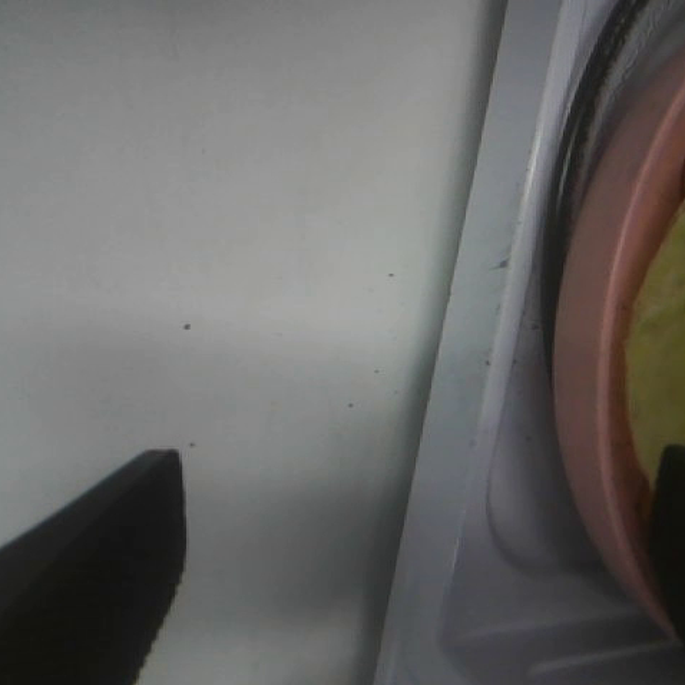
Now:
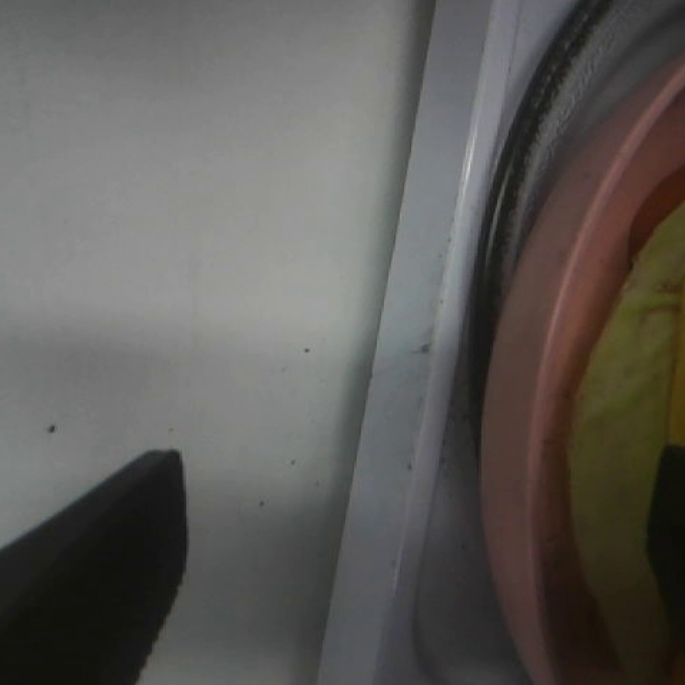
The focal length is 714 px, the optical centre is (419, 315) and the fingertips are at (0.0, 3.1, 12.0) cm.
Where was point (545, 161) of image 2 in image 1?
[611, 103]
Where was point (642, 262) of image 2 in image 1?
out of view
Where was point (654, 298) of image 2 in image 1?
out of view
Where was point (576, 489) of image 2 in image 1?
[632, 382]
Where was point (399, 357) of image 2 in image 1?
[476, 277]
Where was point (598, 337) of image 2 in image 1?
[654, 255]
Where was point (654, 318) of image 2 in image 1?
out of view
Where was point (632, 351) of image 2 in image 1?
[684, 266]
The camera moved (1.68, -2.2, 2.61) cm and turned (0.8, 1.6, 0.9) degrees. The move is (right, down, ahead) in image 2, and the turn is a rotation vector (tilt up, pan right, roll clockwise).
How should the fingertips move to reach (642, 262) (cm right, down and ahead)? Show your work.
Match in image 1: out of view, so can't triangulate
Depth by eye ≈ 17.2 cm
Right of the camera = (x - centre x) * depth / focal length = (642 - 419) * 17.2 / 714 = 5.4 cm
Down from the camera = (y - centre y) * depth / focal length = (262 - 315) * 17.2 / 714 = -1.3 cm
Offset = (right, down, depth) - fingertips = (5.4, -1.3, 17.2) - (0.0, 3.1, 12.0) = (5.4, -4.4, 5.2) cm
If I closed now, would that point be between the fingertips? no
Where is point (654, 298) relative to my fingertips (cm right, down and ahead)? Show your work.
Match in image 1: out of view, so can't triangulate
Depth by eye ≈ 17.2 cm
Right of the camera = (x - centre x) * depth / focal length = (654 - 419) * 17.2 / 714 = 5.7 cm
Down from the camera = (y - centre y) * depth / focal length = (298 - 315) * 17.2 / 714 = -0.4 cm
Offset = (right, down, depth) - fingertips = (5.7, -0.4, 17.2) - (0.0, 3.1, 12.0) = (5.7, -3.5, 5.2) cm
If I closed now, would that point be between the fingertips? no
